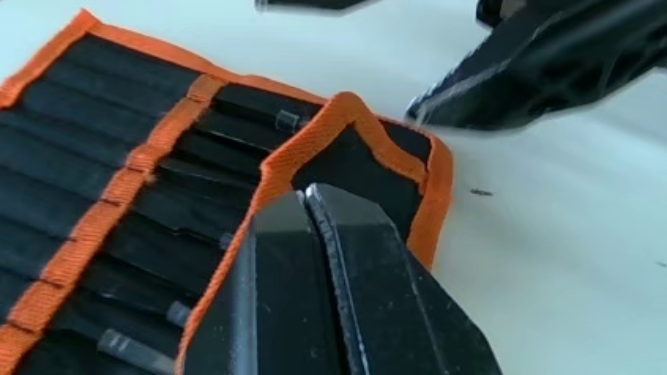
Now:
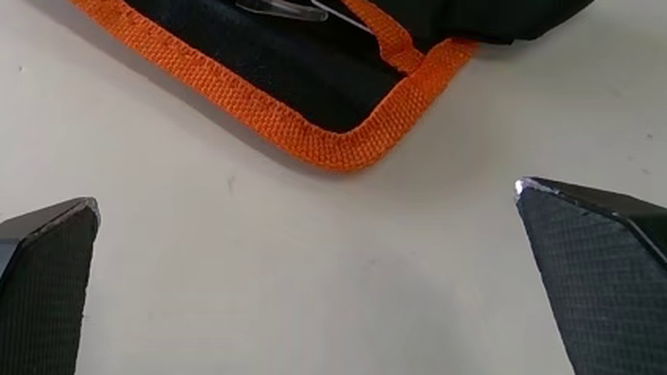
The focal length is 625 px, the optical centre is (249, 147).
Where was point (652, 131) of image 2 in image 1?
out of view
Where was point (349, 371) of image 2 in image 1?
out of view
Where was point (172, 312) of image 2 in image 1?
out of view
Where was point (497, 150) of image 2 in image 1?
out of view
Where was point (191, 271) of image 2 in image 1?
out of view
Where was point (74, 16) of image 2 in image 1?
out of view
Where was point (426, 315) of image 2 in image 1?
out of view
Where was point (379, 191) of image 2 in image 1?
out of view
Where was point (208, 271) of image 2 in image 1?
out of view
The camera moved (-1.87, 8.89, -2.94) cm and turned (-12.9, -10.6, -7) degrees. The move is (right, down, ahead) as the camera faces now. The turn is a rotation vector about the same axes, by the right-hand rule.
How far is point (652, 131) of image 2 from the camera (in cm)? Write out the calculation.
In image 1: out of view, so can't triangulate
Depth by eye ≈ 17.6 cm
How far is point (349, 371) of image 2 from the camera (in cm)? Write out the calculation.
In image 1: out of view, so can't triangulate
Depth by eye ≈ 13.4 cm
